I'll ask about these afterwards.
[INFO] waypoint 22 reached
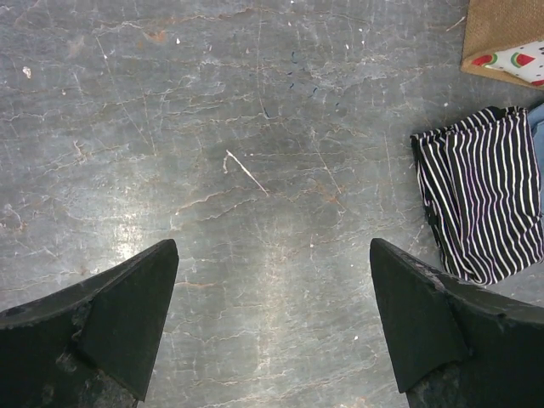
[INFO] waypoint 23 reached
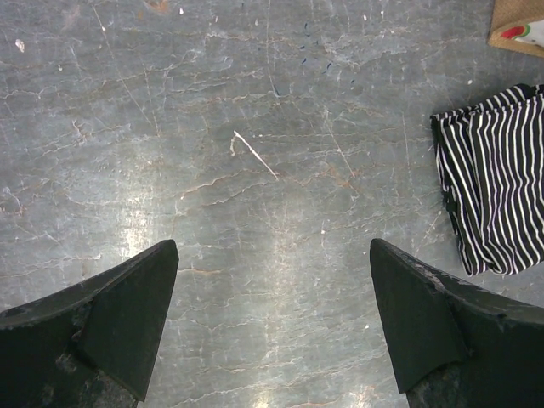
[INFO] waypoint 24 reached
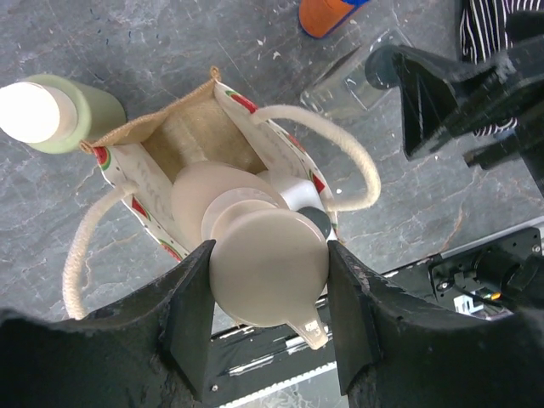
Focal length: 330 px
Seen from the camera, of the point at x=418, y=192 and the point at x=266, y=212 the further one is the point at x=418, y=192.
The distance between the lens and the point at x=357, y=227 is 49.6 cm.
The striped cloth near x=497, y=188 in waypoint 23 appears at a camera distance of 37.0 cm.
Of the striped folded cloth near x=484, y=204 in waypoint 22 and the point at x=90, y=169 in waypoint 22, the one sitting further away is the striped folded cloth near x=484, y=204 in waypoint 22.
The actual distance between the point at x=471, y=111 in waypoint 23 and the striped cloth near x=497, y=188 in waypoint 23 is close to 9.2 cm.
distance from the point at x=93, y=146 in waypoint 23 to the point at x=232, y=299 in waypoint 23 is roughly 21.2 cm
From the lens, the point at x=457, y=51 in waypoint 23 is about 38.3 cm away.
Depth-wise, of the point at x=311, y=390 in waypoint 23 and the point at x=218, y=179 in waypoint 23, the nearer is the point at x=218, y=179 in waypoint 23.
